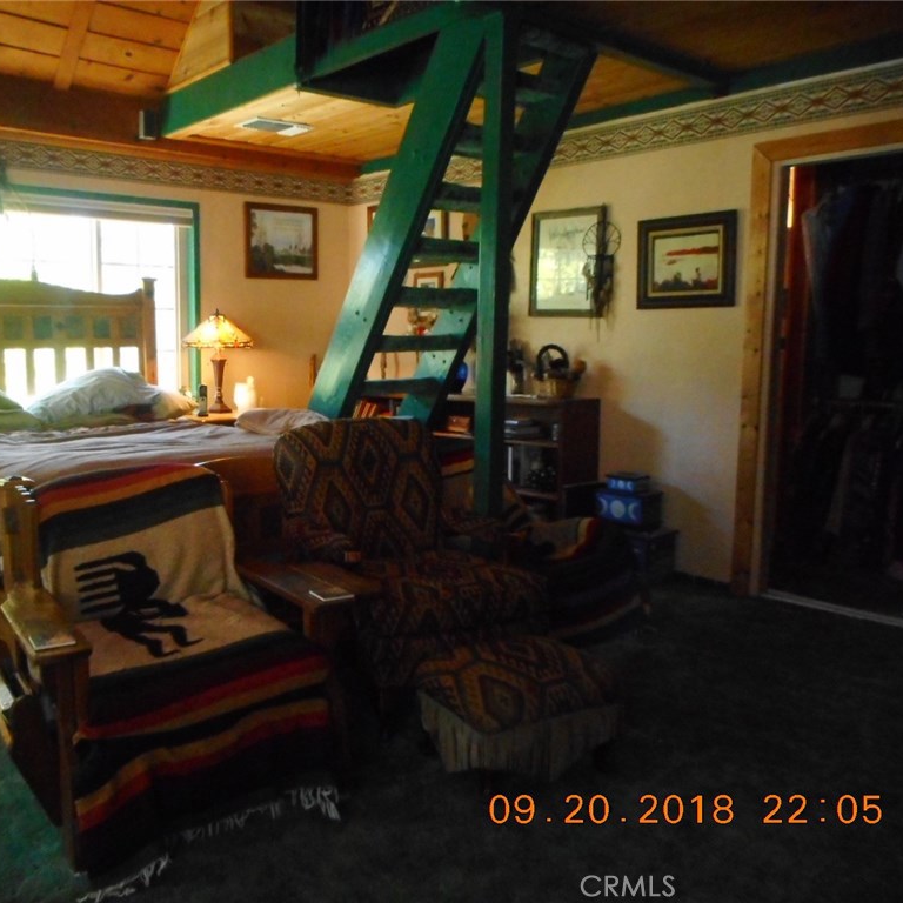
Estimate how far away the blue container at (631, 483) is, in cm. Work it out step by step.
Endpoints: (605, 480), (653, 485)
Physical size ~ 24.9 cm
Size in the image = sqrt((653 - 605)**2 + (485 - 480)**2) = 48 px
Focal length ~ 870 px
Distance = focal length * physical size / size in the image = 870 * 24.9 / 48 = 451.3 cm
